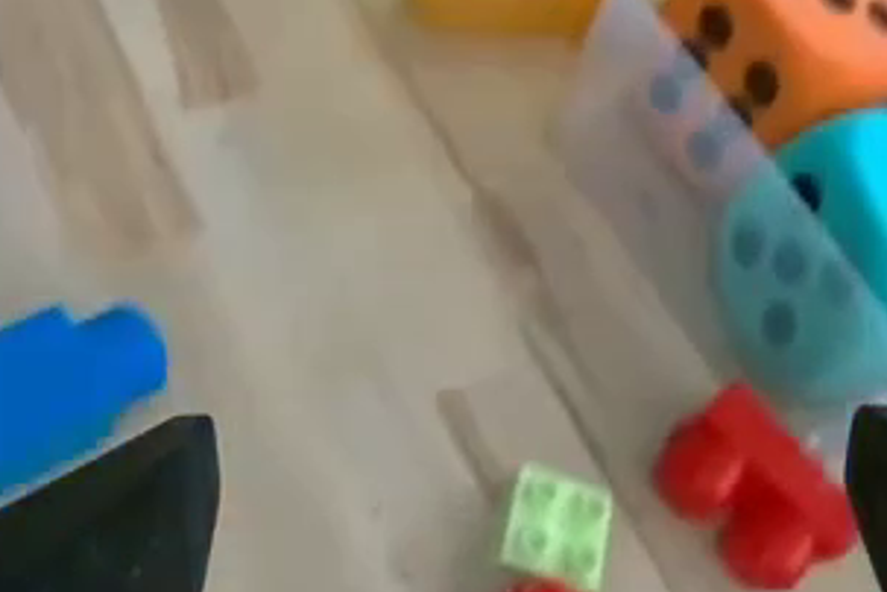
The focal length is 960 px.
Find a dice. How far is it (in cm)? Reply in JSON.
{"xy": [786, 13], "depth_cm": 33.8}
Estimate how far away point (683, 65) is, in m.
0.32
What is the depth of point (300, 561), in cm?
27.5
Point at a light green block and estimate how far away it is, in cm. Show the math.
Pixel: (560, 517)
Endpoints: (506, 510), (607, 542)
Apparent size = sqrt((607 - 506)^2 + (542 - 510)^2) = 106 px
Real size ≈ 3.2 cm
Depth = focal length * real size / apparent size = 960 * 3.2 / 106 = 29.0 cm
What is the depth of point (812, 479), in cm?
31.0
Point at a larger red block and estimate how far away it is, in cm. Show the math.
Pixel: (742, 473)
Endpoints: (687, 420), (812, 563)
Apparent size = sqrt((812 - 687)^2 + (563 - 420)^2) = 190 px
Real size ≈ 5.9 cm
Depth = focal length * real size / apparent size = 960 * 5.9 / 190 = 29.8 cm
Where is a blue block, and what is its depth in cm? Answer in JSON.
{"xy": [33, 391], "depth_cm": 24.1}
